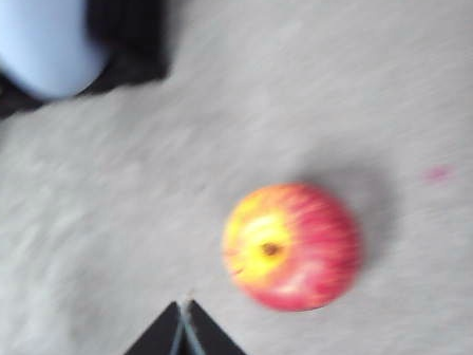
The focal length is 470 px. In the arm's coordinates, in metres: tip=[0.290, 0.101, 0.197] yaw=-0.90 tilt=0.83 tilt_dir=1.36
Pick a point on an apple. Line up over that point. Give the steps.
Apple: at (292, 246)
Where the gripper would land: (362, 328)
Error right in the image ≈ -0.015 m
Error up in the image ≈ 0.040 m
Image right, in the arm's axes = (cos(yaw), sin(yaw)) = (cos(-0.90), sin(-0.90)) = (0.622, -0.783)
Image up, in the arm's axes = (-sin(yaw), cos(yaw)) = (0.783, 0.622)
Move = error right * image right + error up * image up = -0.015 * (0.622, -0.783) + 0.040 * (0.783, 0.622) = (0.022, 0.037) m
Target = tip + move = (0.290, 0.101) + (0.022, 0.037) = (0.312, 0.138) m
Distance to move = sqrt(0.022^2 + 0.037^2) = 0.043 m
Lined up already (within 0.02 m)? 0.043 >= 0.02, so no
